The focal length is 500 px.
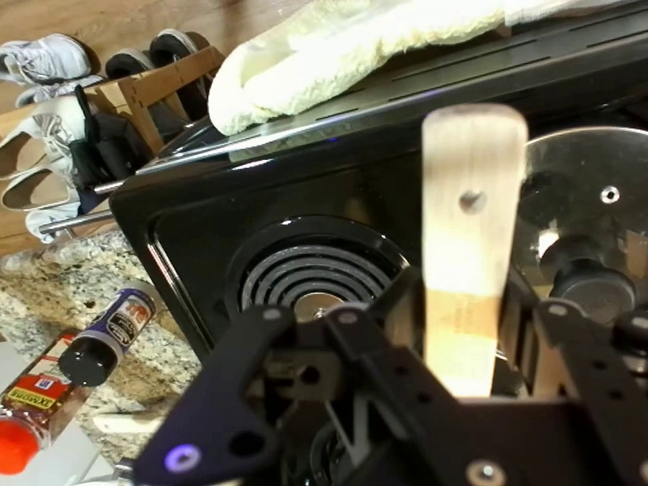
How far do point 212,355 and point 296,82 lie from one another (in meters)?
0.341

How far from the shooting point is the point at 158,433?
8.7cm

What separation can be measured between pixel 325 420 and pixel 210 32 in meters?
1.014

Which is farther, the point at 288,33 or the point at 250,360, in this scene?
the point at 288,33

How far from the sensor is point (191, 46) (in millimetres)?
1167

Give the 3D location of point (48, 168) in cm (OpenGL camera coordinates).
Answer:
(-47.5, 13.0, -90.6)

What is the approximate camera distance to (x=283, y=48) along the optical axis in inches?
19.24

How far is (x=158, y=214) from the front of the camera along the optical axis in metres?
0.420

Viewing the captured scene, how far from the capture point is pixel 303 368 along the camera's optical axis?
0.377ft

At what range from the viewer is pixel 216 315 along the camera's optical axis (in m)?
0.469

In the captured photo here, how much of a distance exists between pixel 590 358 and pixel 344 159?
28.3 centimetres

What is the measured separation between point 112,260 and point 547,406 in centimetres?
51.2

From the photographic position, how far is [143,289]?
21.26 inches

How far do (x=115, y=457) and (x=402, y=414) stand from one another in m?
0.752

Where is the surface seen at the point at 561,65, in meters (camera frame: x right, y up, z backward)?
(0.163, 0.122, -0.329)

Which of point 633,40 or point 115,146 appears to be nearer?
point 633,40

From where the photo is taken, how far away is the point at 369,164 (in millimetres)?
367

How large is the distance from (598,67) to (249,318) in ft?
0.978

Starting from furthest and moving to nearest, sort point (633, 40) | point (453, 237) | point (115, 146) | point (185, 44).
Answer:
point (185, 44)
point (115, 146)
point (633, 40)
point (453, 237)

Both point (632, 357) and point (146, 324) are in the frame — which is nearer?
point (632, 357)

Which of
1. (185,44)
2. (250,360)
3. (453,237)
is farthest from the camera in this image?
(185,44)

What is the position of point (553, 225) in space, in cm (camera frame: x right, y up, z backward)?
(15.8, 1.2, -33.0)

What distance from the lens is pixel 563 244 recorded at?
0.330 meters
